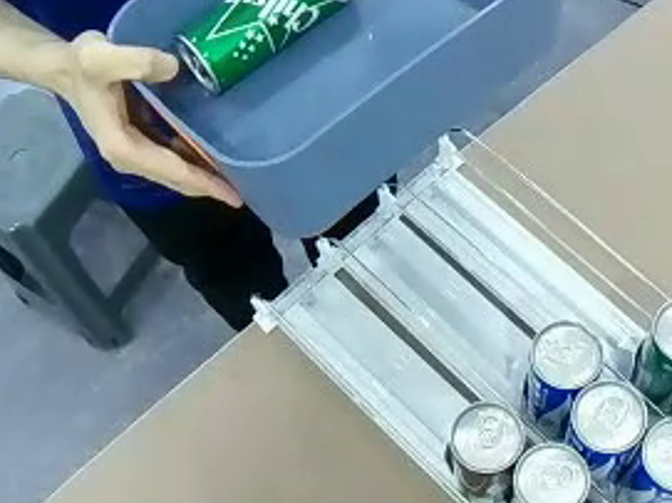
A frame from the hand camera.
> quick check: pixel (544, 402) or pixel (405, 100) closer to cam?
pixel (405, 100)
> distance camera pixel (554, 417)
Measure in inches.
24.8 inches
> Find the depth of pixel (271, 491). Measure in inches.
28.7 inches
